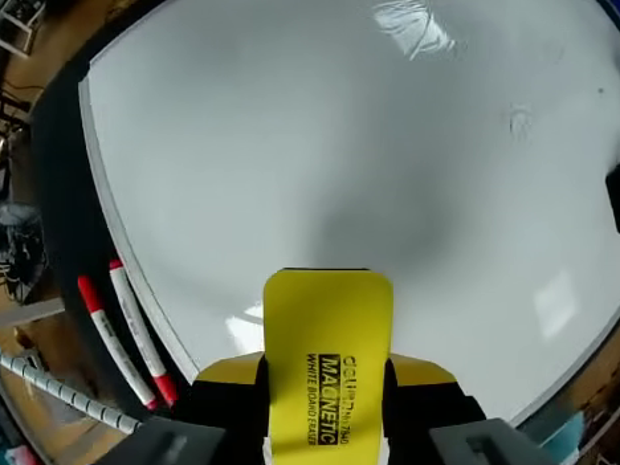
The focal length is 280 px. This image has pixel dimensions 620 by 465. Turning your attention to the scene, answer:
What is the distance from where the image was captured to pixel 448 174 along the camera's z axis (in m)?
0.18

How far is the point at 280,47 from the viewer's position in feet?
0.64

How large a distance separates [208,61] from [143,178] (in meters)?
0.11

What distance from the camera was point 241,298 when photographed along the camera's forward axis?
193mm

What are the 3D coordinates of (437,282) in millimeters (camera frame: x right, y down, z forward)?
(92, 36, 184)

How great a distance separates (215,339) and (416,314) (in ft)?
0.50

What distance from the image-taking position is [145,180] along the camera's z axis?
0.20 m

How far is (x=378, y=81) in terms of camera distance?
0.19m

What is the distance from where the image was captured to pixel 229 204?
0.20 metres

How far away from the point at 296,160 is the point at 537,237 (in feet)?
0.68

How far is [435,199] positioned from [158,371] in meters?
0.27

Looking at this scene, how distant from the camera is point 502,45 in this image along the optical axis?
0.590 ft

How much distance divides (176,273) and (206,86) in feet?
0.50

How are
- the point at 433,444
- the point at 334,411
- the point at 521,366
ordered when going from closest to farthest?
the point at 433,444, the point at 334,411, the point at 521,366

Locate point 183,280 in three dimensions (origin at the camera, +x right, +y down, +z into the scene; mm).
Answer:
(-97, 36, 197)

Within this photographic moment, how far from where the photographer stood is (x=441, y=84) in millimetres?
185

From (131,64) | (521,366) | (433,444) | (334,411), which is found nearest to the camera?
(433,444)

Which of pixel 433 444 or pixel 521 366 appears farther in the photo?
pixel 521 366

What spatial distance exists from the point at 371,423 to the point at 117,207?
244mm

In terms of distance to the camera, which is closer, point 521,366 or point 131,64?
point 521,366

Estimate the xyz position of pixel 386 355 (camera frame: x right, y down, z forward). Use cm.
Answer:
(2.7, 4.4, 9.0)

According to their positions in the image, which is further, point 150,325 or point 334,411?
point 150,325

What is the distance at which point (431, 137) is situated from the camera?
0.609ft
